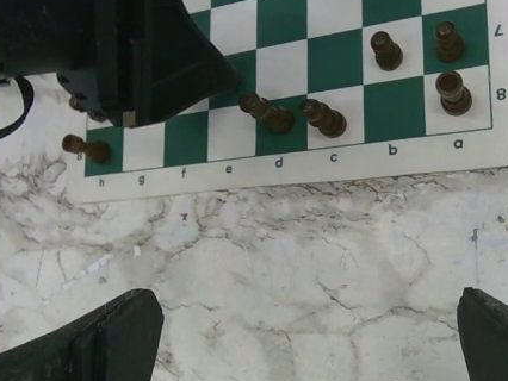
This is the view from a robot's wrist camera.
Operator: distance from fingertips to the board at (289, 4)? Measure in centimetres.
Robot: 26 centimetres, roughly.
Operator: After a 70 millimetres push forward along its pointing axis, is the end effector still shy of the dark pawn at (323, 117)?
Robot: yes
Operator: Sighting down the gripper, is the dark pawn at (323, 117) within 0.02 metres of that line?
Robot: no
